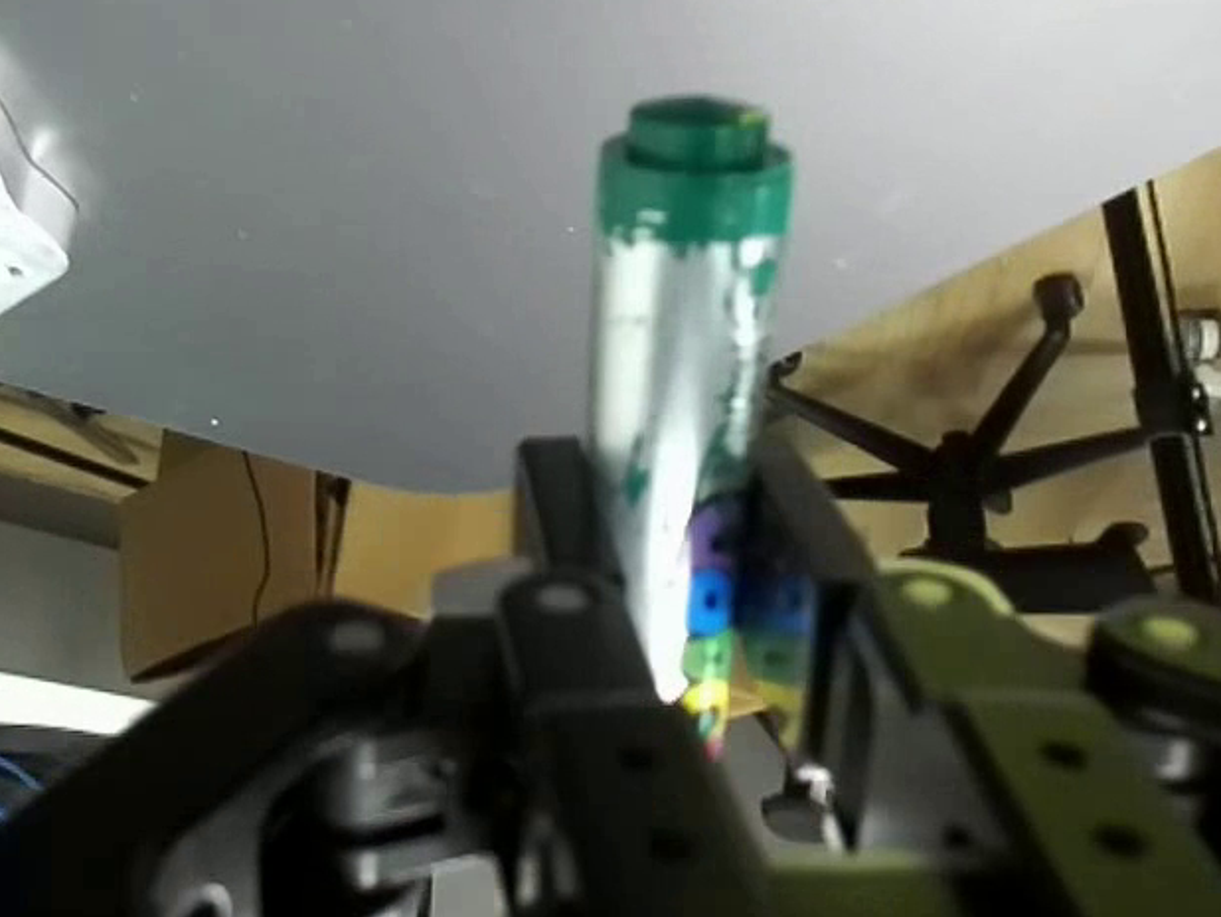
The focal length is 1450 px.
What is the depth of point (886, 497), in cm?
245.4
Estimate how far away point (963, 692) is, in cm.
10.6
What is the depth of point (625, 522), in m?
0.15
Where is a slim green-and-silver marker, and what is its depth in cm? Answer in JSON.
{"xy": [684, 350], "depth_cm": 14.4}
